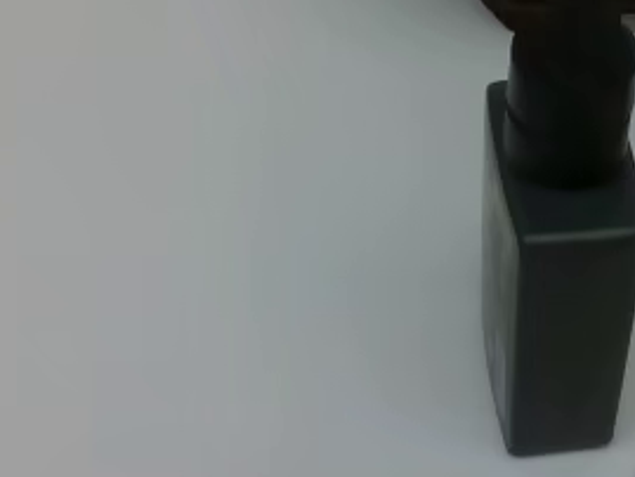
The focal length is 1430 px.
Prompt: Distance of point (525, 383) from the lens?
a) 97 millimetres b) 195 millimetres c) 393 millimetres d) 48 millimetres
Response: c)

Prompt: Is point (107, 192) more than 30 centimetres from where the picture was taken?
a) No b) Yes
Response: b)

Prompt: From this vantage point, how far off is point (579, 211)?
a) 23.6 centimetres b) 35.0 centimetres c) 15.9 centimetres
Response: b)

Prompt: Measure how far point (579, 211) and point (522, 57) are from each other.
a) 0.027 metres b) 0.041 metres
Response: b)

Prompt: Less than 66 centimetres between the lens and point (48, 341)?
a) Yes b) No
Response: a)

